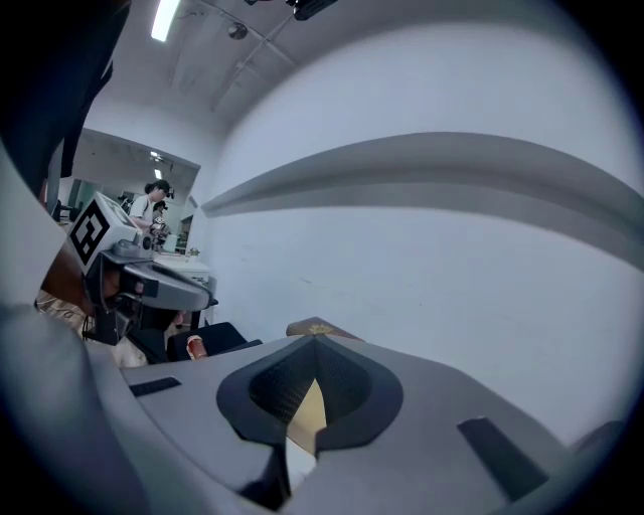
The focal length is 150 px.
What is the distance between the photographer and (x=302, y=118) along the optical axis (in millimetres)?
594

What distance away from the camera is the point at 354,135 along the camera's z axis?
410mm

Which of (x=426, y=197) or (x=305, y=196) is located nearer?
(x=426, y=197)

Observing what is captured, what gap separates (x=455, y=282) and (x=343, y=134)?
59.1 centimetres

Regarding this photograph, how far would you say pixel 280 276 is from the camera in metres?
0.766

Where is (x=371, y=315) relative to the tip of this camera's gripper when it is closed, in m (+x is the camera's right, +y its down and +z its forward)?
(0.179, 0.140, 0.380)

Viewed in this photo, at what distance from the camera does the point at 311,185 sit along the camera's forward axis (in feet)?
2.317

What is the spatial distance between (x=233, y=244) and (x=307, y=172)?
33.89 inches

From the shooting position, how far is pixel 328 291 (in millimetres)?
596

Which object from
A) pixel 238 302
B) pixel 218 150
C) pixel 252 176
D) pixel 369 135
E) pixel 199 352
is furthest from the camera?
pixel 218 150

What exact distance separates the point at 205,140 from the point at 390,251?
260.7cm

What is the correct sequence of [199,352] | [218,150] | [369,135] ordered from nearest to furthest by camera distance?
[369,135]
[199,352]
[218,150]

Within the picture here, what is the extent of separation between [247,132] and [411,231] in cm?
153.1

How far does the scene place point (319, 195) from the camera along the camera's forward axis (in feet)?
2.194

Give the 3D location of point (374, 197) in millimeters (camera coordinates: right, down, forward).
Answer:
(197, -225, 519)

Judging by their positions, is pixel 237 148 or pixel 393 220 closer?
pixel 393 220

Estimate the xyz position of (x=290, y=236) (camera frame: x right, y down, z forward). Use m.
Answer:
(-0.155, -0.110, 0.751)

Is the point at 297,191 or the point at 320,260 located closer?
the point at 320,260

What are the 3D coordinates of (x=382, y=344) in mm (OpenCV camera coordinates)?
(207, 288, 451)

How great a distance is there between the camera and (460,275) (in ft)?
1.129

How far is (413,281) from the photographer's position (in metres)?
0.424

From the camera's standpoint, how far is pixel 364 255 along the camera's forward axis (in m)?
0.526

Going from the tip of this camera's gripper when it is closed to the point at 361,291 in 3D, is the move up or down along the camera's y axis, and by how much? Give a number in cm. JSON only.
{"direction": "down", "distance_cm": 6.2}

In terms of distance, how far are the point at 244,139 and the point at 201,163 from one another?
1078 mm

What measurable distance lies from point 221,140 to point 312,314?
2.558m

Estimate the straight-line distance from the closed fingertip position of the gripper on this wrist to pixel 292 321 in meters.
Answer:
0.647

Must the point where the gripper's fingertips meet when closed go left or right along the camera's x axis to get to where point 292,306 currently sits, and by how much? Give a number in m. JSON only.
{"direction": "left", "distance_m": 0.131}
